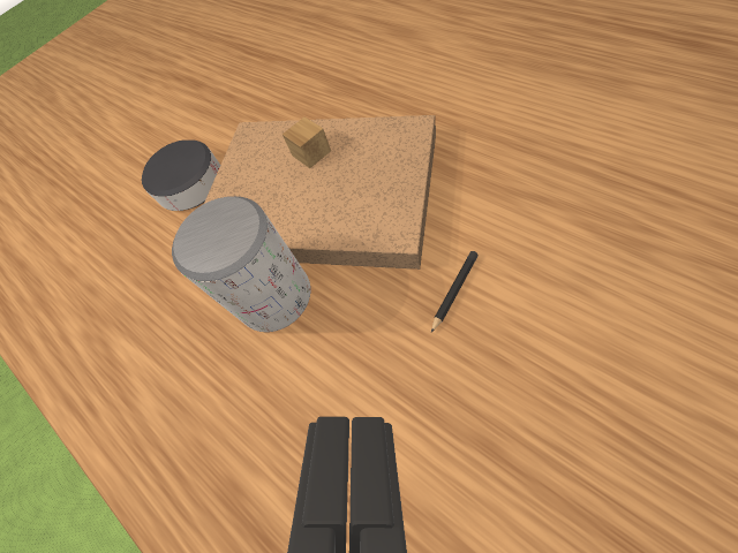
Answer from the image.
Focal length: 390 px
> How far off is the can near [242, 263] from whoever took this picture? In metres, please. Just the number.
0.271
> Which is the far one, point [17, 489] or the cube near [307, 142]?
point [17, 489]
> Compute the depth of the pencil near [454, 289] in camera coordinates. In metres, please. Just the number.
0.341
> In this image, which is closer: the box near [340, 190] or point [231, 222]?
point [231, 222]
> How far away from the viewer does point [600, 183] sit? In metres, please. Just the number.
0.373
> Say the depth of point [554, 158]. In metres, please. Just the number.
0.397
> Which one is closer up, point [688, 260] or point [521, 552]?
point [521, 552]
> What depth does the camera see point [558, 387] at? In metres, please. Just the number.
0.296
